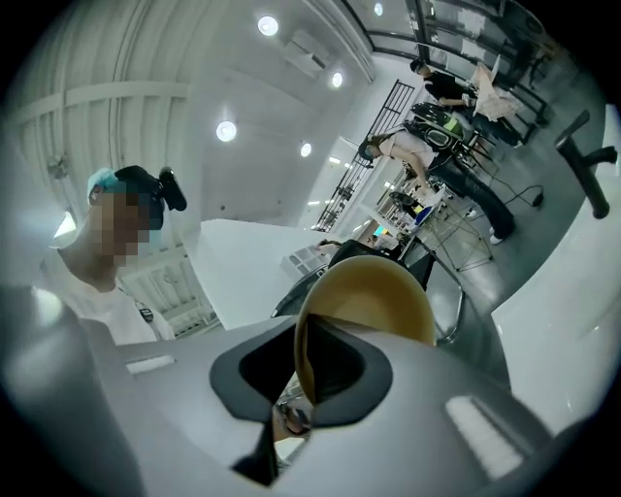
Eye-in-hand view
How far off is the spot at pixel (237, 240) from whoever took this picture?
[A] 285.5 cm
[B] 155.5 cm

A

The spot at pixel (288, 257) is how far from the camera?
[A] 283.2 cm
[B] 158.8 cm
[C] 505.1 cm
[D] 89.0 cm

A

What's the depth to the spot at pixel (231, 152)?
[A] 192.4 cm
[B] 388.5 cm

B

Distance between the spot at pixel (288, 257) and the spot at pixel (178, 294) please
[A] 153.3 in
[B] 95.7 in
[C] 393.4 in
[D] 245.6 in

B

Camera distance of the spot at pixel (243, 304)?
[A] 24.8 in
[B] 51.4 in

B

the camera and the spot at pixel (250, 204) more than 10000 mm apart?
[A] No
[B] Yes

A

